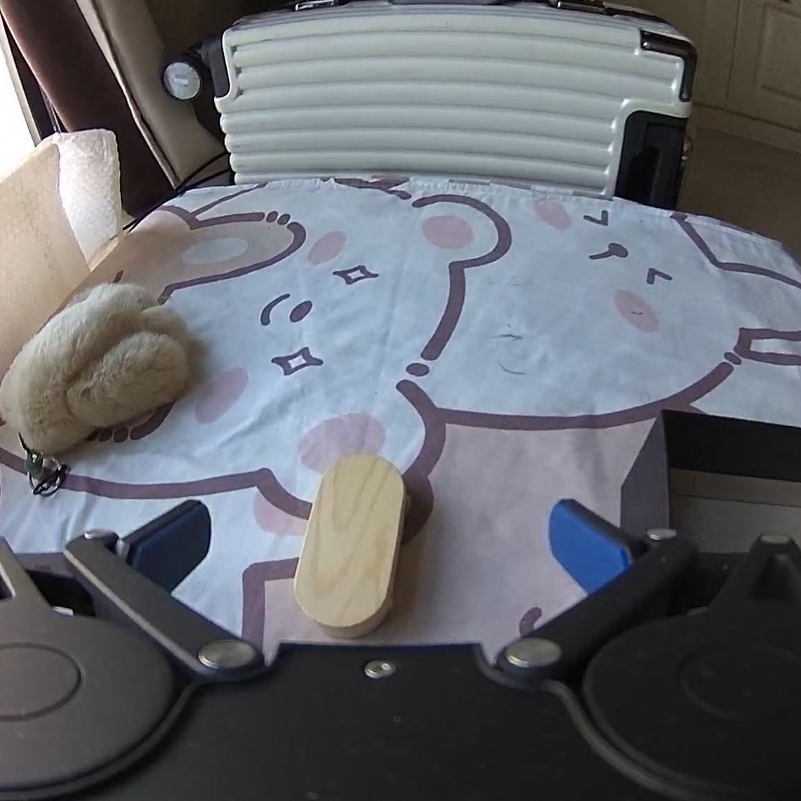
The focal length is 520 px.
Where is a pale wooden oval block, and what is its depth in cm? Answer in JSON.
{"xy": [353, 545], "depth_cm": 23.8}
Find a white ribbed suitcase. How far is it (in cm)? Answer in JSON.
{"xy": [444, 92], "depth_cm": 44.0}
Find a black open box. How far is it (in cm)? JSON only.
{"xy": [795, 471], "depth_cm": 21.8}
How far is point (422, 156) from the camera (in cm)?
49.8
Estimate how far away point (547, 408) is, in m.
0.31
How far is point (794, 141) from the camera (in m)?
0.97
